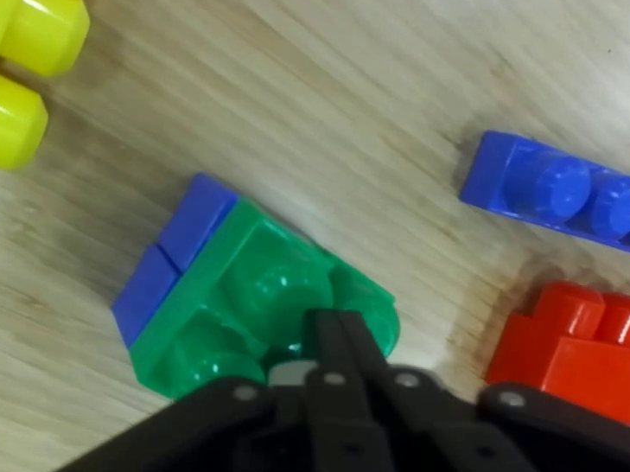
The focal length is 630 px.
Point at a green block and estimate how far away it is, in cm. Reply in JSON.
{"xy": [225, 328], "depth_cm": 18.3}
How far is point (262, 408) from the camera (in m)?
0.117
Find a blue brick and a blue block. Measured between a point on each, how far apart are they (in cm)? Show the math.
Blue brick: at (206, 206), depth: about 21.0 cm
Blue block: at (540, 186), depth: about 24.4 cm
Difference across the image: about 12.8 cm
Depth difference = 24.4 - 21.0 = 3.4 cm
Total distance = sqrt(difference across the image^2 + depth difference^2) = sqrt(12.8^2 + 3.4^2) = 13.2 cm
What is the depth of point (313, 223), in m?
0.259
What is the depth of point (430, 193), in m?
0.271
